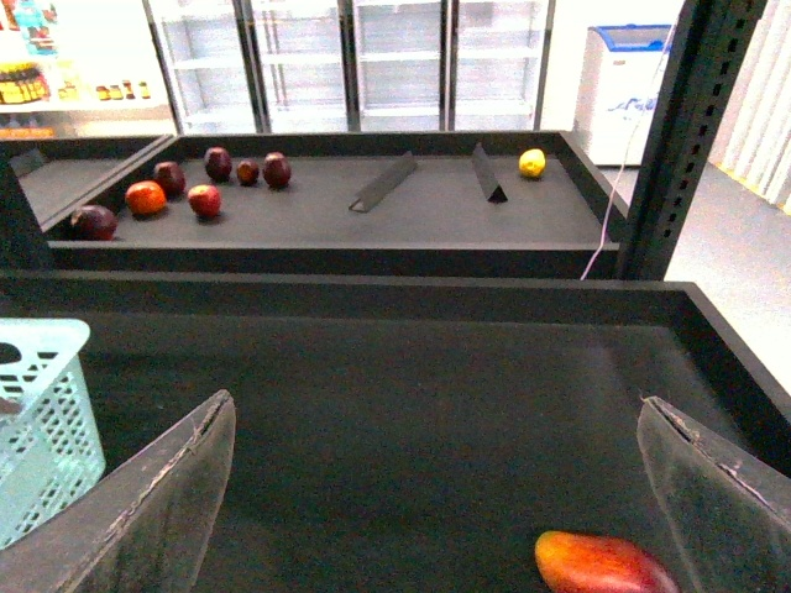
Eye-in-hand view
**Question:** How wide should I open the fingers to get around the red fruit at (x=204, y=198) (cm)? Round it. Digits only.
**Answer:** 8

